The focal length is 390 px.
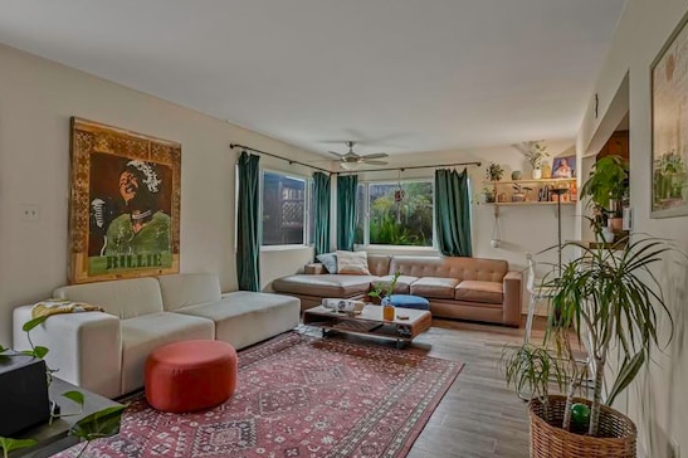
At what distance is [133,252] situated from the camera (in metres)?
3.73

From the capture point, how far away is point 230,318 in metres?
3.62

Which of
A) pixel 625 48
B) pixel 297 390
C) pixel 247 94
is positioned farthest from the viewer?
pixel 247 94

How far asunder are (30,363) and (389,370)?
2.80 metres

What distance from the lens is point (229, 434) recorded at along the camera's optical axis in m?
2.28

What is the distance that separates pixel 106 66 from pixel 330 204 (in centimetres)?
427

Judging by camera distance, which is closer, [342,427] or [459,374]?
[342,427]

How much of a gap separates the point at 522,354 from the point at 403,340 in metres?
2.26

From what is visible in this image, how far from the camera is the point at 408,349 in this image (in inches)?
156

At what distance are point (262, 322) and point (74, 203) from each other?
79.2 inches

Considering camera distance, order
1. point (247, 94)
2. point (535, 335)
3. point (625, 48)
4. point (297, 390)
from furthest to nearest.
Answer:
point (535, 335), point (247, 94), point (297, 390), point (625, 48)

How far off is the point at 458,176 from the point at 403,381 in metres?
3.75

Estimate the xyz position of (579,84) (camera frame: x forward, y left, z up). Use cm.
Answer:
(347, -208, 127)

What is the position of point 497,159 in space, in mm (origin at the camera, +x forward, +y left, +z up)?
(5897, -2321, 1053)

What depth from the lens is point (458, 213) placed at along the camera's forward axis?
5976mm

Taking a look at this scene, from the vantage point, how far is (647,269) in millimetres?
1674

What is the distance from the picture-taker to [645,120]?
1.84 m

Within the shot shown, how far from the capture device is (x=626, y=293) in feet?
4.65

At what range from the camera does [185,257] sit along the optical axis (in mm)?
4287

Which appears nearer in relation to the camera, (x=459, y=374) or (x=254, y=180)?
(x=459, y=374)

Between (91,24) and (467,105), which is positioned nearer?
(91,24)

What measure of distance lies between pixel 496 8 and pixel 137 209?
3.44m

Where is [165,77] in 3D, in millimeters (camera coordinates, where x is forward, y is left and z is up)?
(3412, 1574, 1333)
